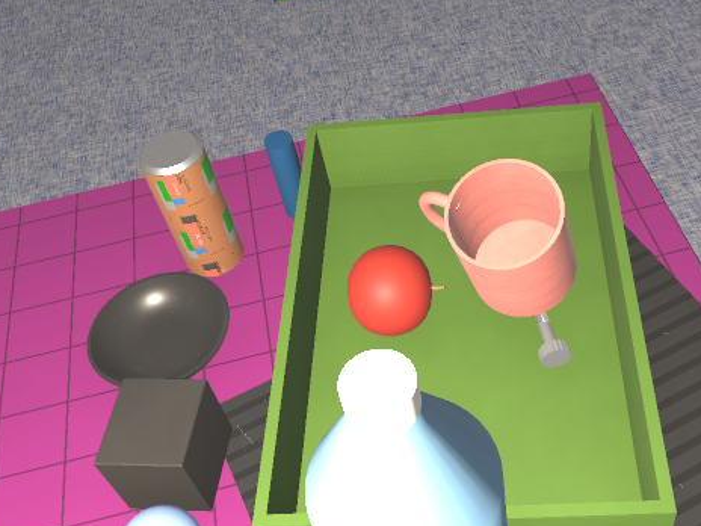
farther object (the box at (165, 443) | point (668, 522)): the box at (165, 443)
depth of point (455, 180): 83.0 cm
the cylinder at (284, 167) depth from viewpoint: 78.7 cm
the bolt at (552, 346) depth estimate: 66.3 cm
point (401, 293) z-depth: 67.4 cm
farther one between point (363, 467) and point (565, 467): point (565, 467)
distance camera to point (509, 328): 71.0 cm
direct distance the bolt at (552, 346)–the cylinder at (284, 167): 28.5 cm
